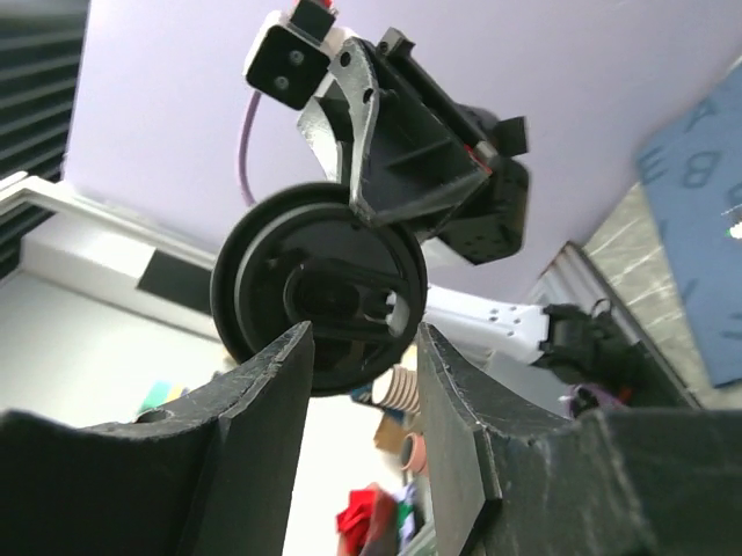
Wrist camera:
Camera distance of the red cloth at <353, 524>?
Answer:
approximately 234.3 cm
